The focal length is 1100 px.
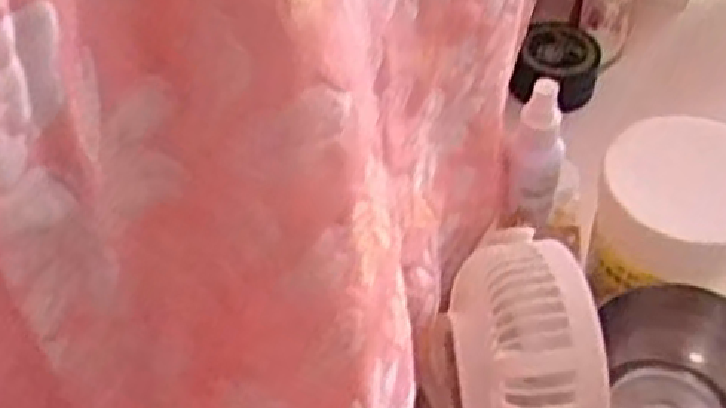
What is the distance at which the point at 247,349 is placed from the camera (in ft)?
1.175

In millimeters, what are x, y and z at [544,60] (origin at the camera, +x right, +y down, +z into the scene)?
(153, -121, 928)

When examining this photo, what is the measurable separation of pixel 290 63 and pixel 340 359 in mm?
106

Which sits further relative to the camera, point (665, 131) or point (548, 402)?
point (665, 131)

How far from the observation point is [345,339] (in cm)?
35.9

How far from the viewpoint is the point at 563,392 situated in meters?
0.544

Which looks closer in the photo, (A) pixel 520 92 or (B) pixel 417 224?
(B) pixel 417 224

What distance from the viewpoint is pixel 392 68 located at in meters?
0.550

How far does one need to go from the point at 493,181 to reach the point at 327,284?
1.195 feet

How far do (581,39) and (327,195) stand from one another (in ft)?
2.128

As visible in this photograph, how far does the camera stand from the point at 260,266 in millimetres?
337

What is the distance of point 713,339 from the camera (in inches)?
26.81

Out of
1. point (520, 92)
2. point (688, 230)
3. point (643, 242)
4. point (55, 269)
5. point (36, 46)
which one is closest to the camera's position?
point (36, 46)

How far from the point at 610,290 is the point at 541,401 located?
0.689ft

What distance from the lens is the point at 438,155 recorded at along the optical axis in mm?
647

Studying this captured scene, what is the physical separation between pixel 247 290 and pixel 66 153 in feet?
0.296

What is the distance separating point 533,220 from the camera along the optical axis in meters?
0.733

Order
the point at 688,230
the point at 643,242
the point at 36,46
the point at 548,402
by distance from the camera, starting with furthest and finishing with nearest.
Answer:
the point at 688,230, the point at 643,242, the point at 548,402, the point at 36,46

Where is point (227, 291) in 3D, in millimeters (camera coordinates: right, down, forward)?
(-42, 28, 348)

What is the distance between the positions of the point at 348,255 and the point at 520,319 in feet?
0.773

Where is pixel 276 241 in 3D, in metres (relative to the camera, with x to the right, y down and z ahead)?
(-0.025, 0.011, 0.331)

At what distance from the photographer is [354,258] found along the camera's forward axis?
352 mm

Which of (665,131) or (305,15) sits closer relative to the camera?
(305,15)
